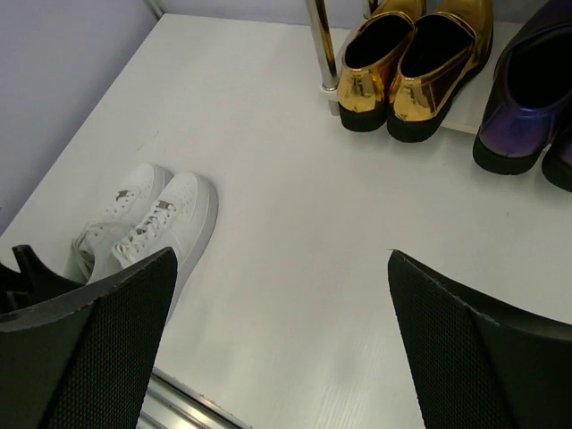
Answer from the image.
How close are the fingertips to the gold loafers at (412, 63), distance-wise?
38.0 centimetres

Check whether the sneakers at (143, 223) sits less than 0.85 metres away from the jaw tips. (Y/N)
Y

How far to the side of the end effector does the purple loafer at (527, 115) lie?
24.3 centimetres right

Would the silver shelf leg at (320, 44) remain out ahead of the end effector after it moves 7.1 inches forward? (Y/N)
Y

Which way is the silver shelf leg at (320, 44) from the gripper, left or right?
right

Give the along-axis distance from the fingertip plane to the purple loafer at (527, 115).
21.7 centimetres

